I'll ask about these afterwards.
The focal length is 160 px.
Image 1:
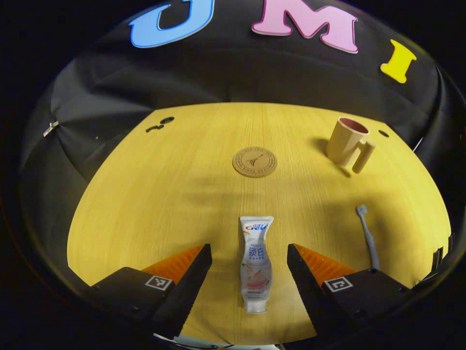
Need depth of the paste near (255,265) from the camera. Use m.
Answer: About 0.152 m.
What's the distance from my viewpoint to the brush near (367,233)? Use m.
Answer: About 0.169 m.
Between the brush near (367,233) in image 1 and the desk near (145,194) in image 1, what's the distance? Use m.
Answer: About 0.411 m.
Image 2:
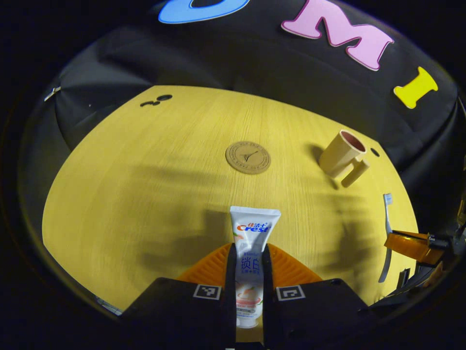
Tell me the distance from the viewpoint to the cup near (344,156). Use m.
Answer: About 0.254 m.
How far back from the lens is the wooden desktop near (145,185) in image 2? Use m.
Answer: About 0.227 m.
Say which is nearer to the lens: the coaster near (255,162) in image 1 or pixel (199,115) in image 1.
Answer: The coaster near (255,162) in image 1.
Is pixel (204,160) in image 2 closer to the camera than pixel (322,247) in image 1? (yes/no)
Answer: No.
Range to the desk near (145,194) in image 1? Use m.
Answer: About 0.267 m.
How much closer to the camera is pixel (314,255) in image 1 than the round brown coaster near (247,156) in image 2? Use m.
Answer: 0.198 m.
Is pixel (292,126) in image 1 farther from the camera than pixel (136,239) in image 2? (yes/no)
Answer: Yes.
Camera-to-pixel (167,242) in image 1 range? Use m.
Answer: About 0.201 m.
